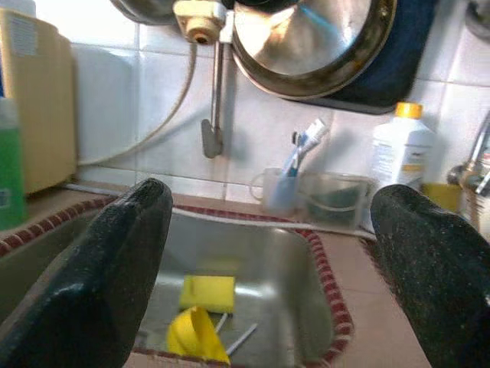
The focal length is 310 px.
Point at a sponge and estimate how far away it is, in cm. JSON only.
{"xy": [211, 293], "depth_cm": 54.1}
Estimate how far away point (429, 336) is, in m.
0.07
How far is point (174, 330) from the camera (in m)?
0.34
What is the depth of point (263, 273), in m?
0.56
